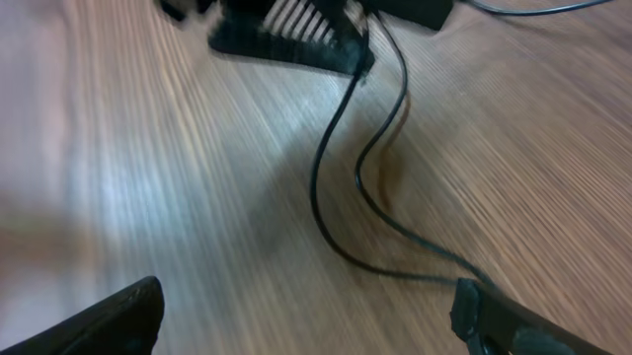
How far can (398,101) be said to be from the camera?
0.23m

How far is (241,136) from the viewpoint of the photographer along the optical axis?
0.800ft

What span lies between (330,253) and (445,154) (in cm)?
9.9

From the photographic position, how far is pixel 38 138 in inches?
11.31

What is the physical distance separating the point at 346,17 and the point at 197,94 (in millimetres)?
162

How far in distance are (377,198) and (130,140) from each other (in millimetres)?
206

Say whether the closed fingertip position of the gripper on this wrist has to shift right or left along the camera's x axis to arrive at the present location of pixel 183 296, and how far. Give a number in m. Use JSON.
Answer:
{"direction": "left", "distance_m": 0.083}

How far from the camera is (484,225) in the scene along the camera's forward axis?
0.613ft

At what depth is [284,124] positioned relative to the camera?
0.788 ft

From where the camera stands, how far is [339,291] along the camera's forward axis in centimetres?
18.8

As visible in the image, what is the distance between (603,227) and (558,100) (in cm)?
8.5

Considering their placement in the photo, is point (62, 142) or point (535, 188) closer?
point (535, 188)

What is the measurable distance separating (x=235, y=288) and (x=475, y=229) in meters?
0.15

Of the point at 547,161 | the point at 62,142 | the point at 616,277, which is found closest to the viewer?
the point at 616,277

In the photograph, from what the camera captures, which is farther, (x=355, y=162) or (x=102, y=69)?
(x=102, y=69)

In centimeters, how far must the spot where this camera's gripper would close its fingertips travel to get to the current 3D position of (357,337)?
10.2

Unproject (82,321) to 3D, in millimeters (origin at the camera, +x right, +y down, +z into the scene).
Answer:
(-47, 30, 65)

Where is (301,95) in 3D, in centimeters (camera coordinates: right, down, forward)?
(-0.8, -6.3, 24.8)

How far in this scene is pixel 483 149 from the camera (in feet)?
0.67

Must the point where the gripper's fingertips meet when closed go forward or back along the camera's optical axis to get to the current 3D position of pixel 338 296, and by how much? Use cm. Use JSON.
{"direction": "forward", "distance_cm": 9.3}

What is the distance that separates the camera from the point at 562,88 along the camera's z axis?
0.688 ft

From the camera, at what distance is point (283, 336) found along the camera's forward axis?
0.606 feet

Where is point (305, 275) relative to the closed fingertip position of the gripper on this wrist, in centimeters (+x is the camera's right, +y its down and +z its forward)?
(-0.4, 2.5, 10.1)

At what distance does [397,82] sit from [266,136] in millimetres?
105

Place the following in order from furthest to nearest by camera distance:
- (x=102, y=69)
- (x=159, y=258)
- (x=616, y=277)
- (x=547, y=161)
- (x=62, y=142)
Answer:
(x=102, y=69), (x=62, y=142), (x=159, y=258), (x=547, y=161), (x=616, y=277)

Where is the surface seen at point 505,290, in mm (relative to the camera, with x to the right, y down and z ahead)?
(104, 62, 172)

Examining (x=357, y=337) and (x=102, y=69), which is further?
(x=102, y=69)
